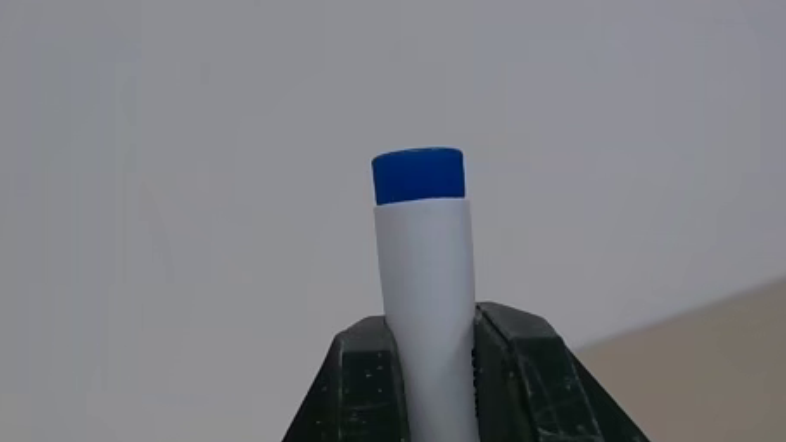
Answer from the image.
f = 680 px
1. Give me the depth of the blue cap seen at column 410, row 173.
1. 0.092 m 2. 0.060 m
1
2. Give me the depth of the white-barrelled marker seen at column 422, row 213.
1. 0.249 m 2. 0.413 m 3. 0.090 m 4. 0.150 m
3
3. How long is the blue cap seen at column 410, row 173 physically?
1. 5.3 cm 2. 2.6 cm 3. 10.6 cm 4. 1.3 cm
4
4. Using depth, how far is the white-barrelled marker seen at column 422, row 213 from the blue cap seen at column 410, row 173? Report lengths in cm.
0.6 cm.
